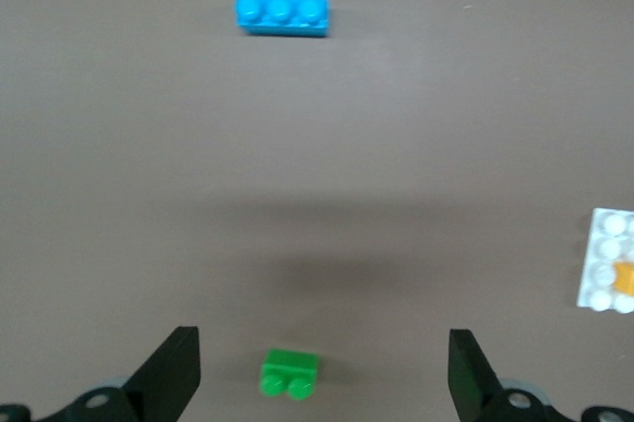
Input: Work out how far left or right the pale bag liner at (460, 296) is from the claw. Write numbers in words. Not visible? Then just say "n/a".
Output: n/a
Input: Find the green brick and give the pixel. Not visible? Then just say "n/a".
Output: (291, 373)
